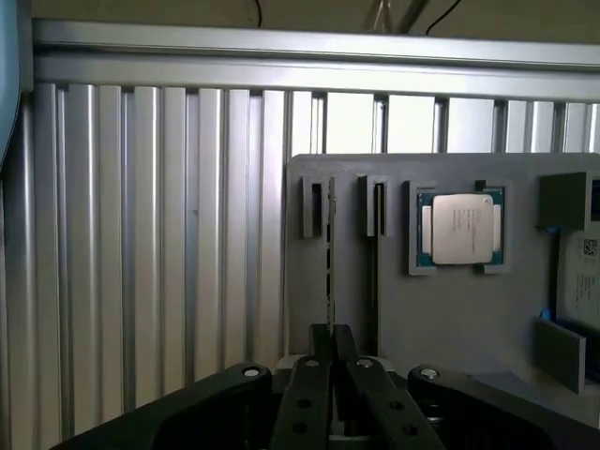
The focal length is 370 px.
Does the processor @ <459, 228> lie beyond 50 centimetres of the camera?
Nope
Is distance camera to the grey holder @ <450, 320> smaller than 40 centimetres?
Yep
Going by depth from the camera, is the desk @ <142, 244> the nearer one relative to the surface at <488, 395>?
Nope
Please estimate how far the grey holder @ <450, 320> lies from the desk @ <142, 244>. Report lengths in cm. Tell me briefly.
~20.3 centimetres
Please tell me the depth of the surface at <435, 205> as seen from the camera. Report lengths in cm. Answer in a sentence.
The surface at <435, 205> sits about 21.8 centimetres away.
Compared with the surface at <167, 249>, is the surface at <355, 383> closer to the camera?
Yep
